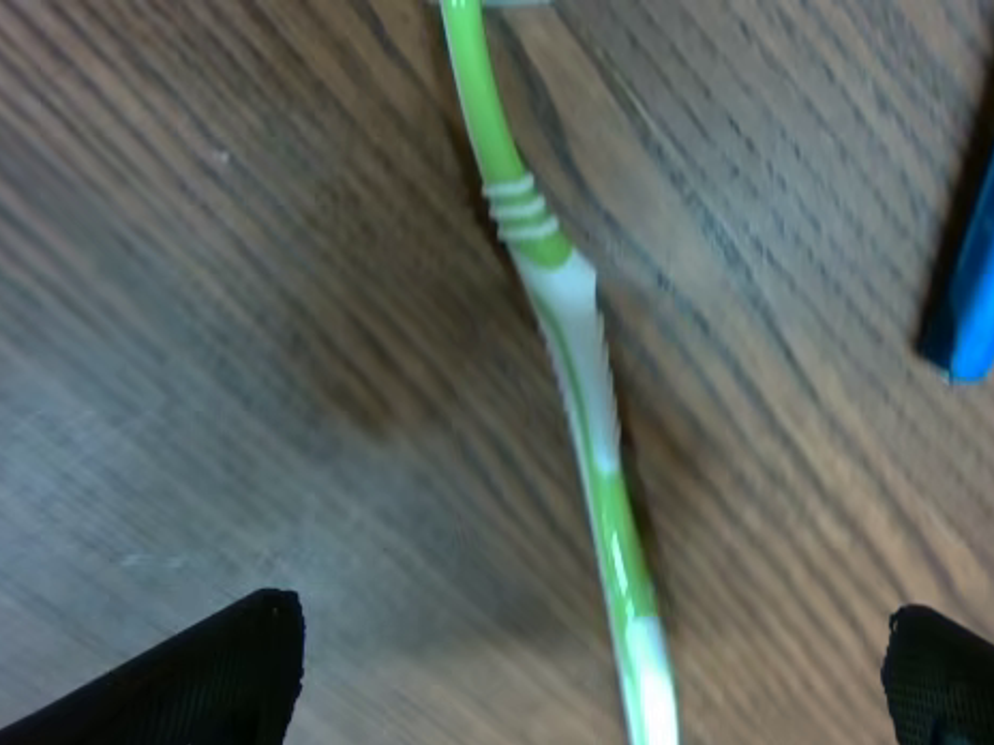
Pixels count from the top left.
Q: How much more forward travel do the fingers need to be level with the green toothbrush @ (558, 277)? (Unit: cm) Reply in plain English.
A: Projected onto the approach axis, the distance from the fingertips to the green toothbrush @ (558, 277) comes to 4.1cm.
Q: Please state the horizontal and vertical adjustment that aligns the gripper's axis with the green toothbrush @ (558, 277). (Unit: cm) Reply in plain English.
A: Aligning the claw with the green toothbrush @ (558, 277) in the gripper's own frame takes 0.5cm left and 3.8cm up.
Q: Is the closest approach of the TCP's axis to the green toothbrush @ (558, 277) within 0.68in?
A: No
